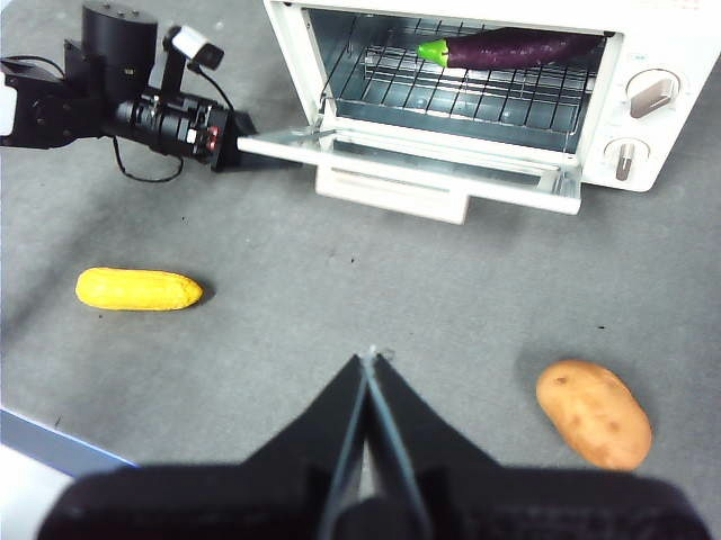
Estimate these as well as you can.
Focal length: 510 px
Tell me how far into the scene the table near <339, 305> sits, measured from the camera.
20.3 inches

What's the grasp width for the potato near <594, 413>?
2.4 inches

